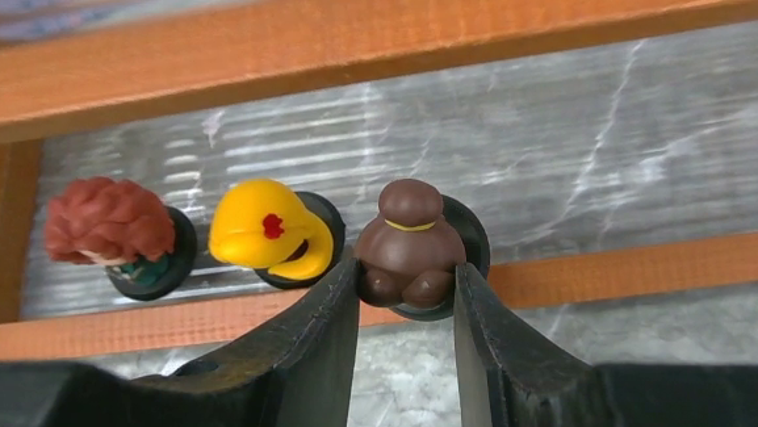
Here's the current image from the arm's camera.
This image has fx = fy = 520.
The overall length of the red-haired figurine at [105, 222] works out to 2.5 inches.
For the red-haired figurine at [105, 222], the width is 1.5 inches.
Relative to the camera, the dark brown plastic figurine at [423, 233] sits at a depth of 5.4 inches.
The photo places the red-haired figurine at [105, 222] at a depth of 7.8 inches.
